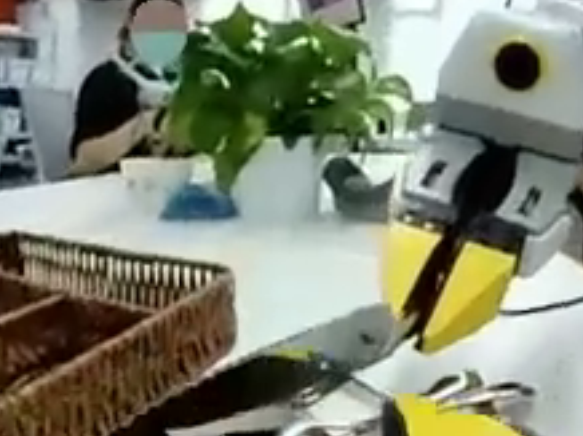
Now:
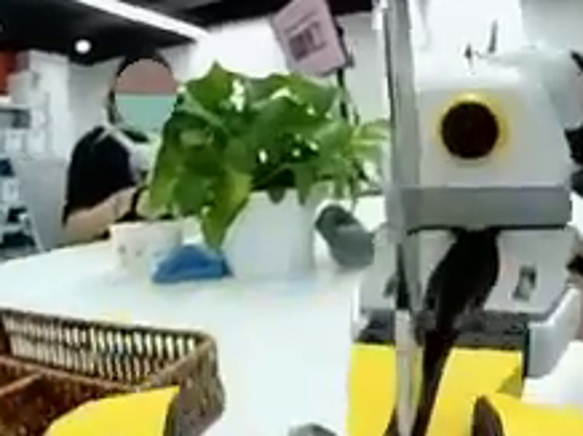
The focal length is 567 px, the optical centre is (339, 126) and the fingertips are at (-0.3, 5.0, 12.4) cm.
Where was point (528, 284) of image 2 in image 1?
[532, 203]
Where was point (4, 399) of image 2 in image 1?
[22, 320]
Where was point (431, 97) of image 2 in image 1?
[487, 30]
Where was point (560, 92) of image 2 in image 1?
out of view
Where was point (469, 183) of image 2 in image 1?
[509, 108]
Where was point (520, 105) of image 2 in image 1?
[560, 52]
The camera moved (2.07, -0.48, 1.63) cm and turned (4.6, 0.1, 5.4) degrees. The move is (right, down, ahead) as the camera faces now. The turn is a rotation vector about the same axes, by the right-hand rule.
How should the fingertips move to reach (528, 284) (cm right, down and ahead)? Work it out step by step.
Same point in image 1: (532, 203)
Lens distortion: too large to triangulate
Depth ≈ 17.1 cm
Right of the camera ≈ 6.1 cm
Down from the camera ≈ 5.1 cm
Offset = (right, down, depth) - fingertips = (6.1, 5.1, 17.1) - (-0.3, 5.0, 12.4) = (6.4, 0.1, 4.7) cm
Between the fingers? no
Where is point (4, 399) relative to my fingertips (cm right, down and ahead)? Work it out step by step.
Same point in image 1: (22, 320)
Lens distortion: too large to triangulate
Depth ≈ 25.4 cm
Right of the camera ≈ -19.1 cm
Down from the camera ≈ 15.6 cm
Offset = (right, down, depth) - fingertips = (-19.1, 15.6, 25.4) - (-0.3, 5.0, 12.4) = (-18.8, 10.6, 13.0) cm
Between the fingers? no
